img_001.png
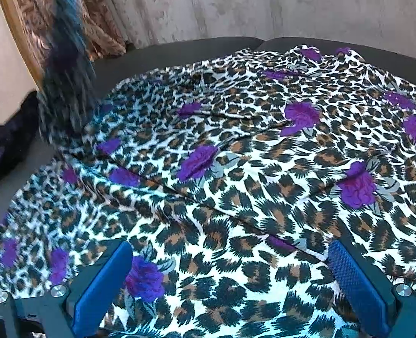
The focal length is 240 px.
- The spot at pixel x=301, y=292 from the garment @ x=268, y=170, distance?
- Just about 77 millimeters.
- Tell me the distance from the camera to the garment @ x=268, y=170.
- Around 146 millimeters.
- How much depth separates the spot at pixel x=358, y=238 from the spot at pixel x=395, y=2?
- 115 millimeters farther.
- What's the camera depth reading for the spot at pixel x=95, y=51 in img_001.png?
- 599 millimeters.
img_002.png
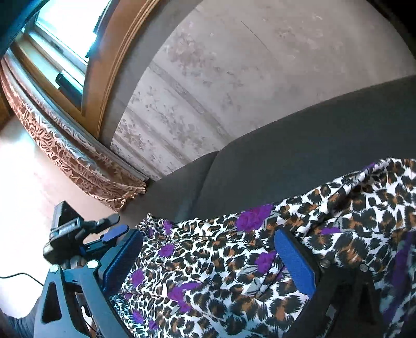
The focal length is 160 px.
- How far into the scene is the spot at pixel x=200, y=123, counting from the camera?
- 349 millimeters, roughly.
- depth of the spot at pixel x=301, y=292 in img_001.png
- 98 millimeters.
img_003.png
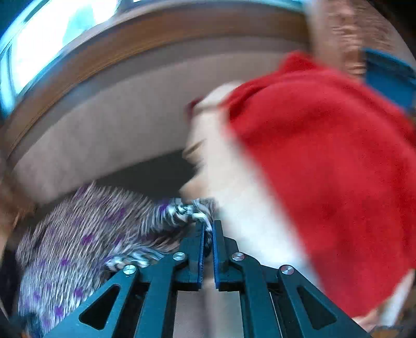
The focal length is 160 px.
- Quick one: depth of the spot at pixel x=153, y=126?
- Depth: 410 millimeters.
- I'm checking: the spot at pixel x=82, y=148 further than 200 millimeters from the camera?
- yes
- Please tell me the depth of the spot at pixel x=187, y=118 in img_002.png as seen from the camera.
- It's roughly 351 millimeters from the lens.
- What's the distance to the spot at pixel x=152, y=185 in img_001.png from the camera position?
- It's about 167 millimeters away.
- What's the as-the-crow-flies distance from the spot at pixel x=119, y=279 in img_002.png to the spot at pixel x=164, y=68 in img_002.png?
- approx 343 millimeters
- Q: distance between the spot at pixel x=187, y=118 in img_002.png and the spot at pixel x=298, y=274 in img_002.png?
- Looks like 357 millimeters.
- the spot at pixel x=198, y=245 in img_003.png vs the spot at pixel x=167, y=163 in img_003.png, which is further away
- The spot at pixel x=167, y=163 in img_003.png.
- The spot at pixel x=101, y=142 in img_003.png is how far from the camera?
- Maybe 407 millimeters.
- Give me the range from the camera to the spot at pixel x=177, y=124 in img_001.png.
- 212 millimeters from the camera.
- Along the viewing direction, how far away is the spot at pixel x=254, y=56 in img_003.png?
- 315 millimeters or so.
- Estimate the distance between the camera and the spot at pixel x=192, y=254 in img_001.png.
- 127 millimeters or so.
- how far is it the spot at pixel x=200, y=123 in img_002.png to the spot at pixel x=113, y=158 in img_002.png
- I get 422 millimeters.
